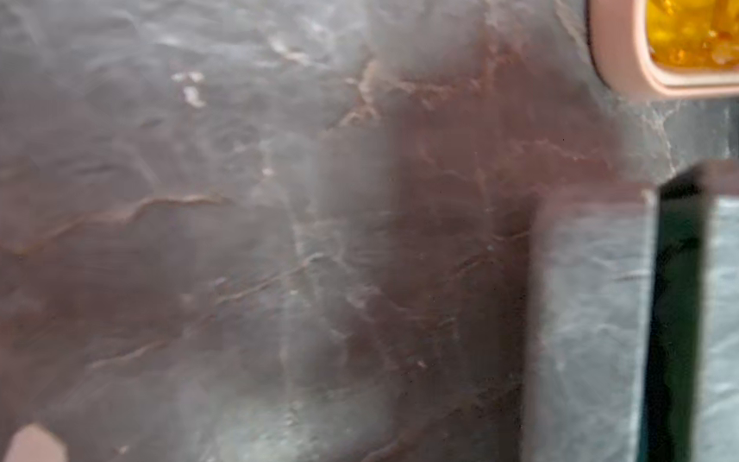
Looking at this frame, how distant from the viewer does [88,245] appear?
9.2 cm

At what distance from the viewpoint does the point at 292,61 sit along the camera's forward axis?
0.359 feet

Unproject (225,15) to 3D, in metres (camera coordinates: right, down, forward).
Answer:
(-0.024, -0.032, 0.103)

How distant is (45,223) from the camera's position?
0.292ft

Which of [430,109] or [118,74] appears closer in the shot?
[118,74]

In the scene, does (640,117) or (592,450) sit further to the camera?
(640,117)

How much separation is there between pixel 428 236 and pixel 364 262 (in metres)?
0.016

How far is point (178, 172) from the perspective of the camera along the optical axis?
99 millimetres

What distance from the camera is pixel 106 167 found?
93 millimetres

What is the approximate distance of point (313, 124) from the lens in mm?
111

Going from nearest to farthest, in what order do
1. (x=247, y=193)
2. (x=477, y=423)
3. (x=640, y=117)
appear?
(x=247, y=193)
(x=477, y=423)
(x=640, y=117)

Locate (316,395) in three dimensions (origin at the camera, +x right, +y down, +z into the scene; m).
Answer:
(-0.010, 0.030, 0.110)

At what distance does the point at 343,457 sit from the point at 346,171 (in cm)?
5.3

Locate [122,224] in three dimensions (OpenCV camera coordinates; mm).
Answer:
(-39, 0, 94)

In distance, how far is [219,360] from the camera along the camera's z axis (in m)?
0.101

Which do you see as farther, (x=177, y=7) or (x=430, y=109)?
(x=430, y=109)

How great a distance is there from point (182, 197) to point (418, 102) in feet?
0.167

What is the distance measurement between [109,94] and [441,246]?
0.067 meters

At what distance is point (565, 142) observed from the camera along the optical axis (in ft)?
0.475

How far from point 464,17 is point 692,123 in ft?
0.278

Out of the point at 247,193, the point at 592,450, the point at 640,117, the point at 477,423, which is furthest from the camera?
the point at 640,117

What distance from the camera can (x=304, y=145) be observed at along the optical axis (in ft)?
0.361
